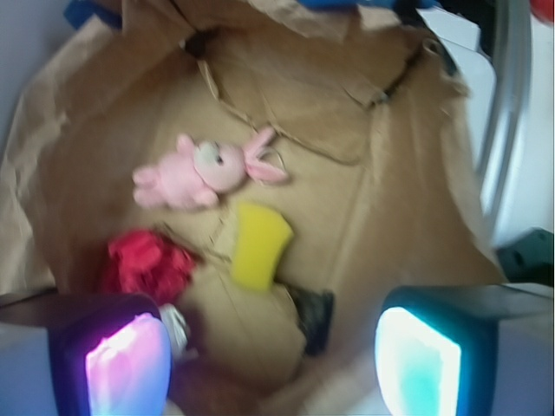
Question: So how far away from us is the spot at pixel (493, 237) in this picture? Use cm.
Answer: 21.5cm

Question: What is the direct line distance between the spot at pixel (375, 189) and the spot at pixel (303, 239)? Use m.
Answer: 0.066m

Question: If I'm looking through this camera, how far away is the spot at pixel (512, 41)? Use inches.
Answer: 9.0in

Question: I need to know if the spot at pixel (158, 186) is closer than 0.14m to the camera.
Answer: no

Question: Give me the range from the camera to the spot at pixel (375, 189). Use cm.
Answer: 21.5cm

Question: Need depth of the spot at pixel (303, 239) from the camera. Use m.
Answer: 0.218m

